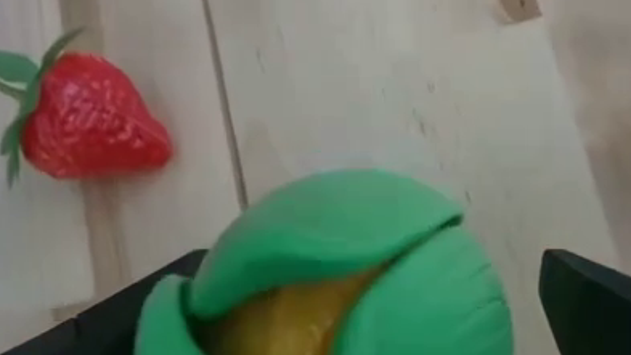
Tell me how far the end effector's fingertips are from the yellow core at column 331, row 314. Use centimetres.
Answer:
4.7
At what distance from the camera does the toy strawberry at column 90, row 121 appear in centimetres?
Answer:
12.0
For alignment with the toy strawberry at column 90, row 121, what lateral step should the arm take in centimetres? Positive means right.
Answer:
-6.9
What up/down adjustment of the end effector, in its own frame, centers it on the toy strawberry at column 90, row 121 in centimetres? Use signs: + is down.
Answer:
-2.7
